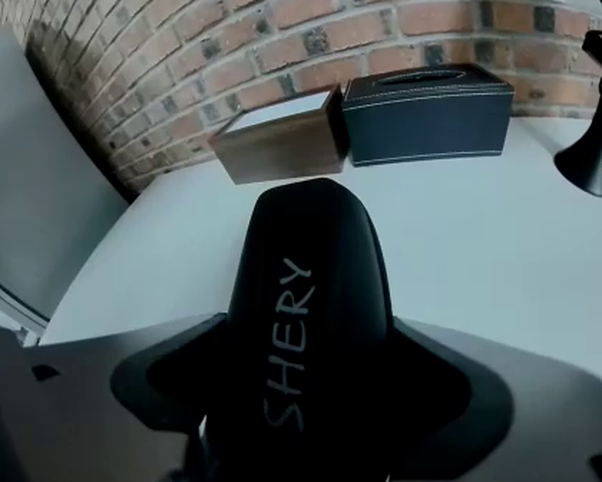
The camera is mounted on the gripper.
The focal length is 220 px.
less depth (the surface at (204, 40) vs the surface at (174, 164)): The surface at (204, 40).
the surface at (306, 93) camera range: 327 millimetres.
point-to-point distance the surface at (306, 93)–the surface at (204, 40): 221 millimetres.
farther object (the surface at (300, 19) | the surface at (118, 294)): The surface at (118, 294).
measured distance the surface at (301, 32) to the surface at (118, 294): 530 millimetres.
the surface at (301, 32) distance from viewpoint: 248 millimetres.
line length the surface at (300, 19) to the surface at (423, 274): 389 millimetres.
